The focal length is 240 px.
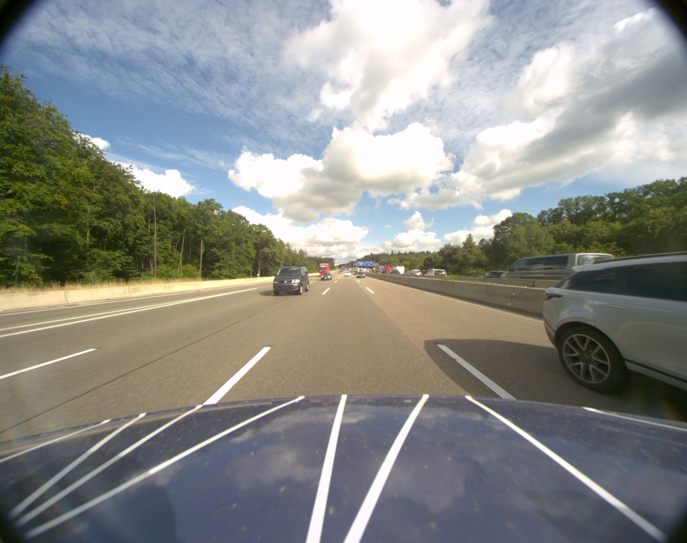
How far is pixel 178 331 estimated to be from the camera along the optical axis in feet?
23.6

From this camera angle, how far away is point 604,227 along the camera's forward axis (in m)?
46.0

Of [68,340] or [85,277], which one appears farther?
[85,277]

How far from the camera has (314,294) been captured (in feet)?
58.6

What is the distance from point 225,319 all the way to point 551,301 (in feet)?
30.2

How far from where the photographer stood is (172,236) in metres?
61.3

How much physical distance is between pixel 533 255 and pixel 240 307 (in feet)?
175

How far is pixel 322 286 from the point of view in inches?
1019

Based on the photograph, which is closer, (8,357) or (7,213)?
(8,357)

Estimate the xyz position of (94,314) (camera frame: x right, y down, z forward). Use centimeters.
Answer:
(-1132, 181, 1092)

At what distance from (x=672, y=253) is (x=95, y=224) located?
87.7 meters

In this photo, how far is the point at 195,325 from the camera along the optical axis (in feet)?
26.4

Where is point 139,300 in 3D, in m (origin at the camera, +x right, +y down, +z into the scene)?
(-13.84, 1.76, 16.21)

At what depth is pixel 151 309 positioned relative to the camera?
39.6 ft

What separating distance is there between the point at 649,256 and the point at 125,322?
61.8 meters

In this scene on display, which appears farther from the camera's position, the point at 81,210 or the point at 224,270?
the point at 224,270

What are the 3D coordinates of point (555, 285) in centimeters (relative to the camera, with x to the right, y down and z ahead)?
(313, 18, 359)

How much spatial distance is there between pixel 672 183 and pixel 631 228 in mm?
38794

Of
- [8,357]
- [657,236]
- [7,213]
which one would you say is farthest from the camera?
[657,236]

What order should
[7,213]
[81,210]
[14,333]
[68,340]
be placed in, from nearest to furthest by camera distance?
[68,340] → [14,333] → [7,213] → [81,210]

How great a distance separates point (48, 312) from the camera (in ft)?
37.6

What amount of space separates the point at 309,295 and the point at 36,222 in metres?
39.4

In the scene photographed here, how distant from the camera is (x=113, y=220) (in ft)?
136
